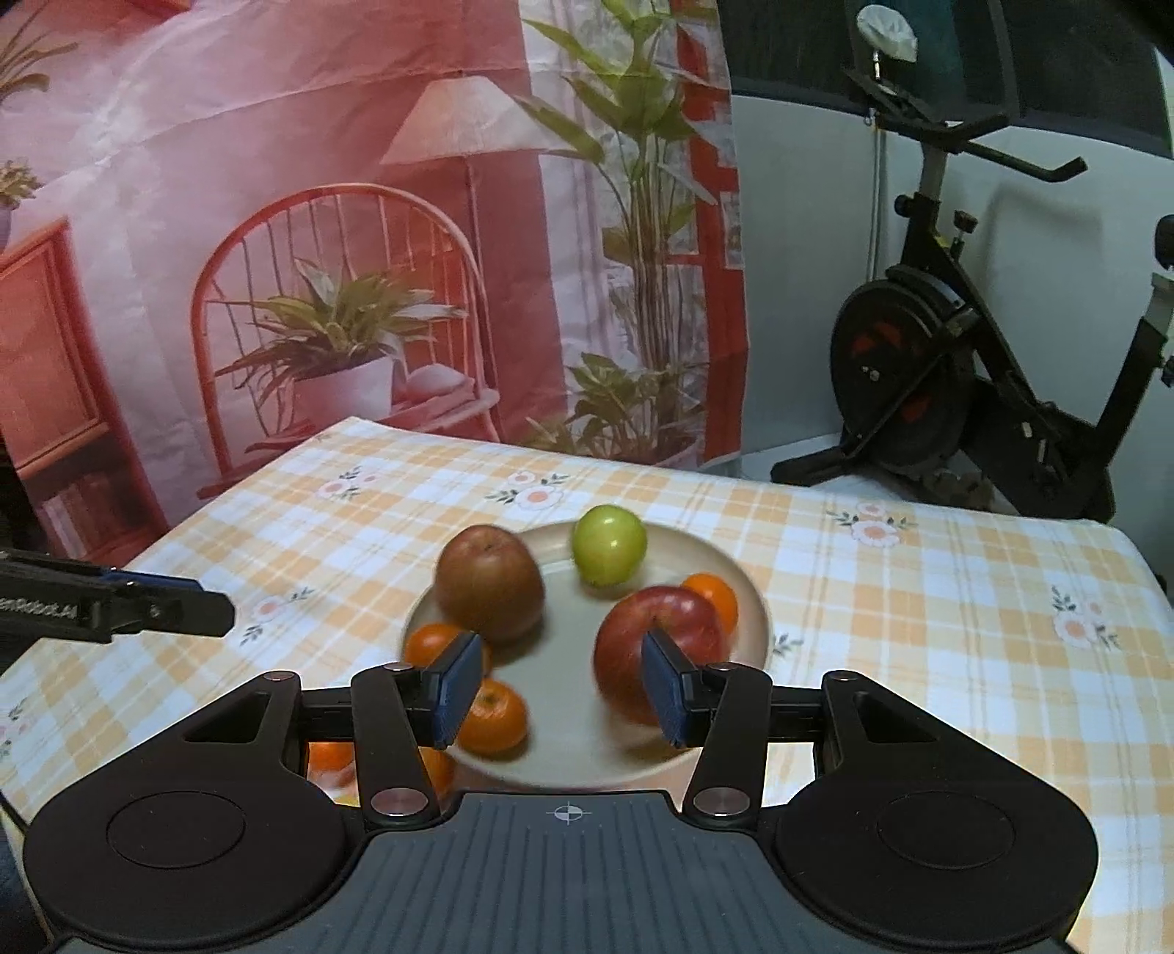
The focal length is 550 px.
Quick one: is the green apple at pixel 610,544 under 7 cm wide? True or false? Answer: True
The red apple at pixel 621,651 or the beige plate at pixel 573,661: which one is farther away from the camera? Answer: The beige plate
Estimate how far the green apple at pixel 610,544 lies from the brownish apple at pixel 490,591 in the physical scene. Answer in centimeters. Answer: 8.0 cm
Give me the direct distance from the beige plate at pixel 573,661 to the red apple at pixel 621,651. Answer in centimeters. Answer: 7.0 cm
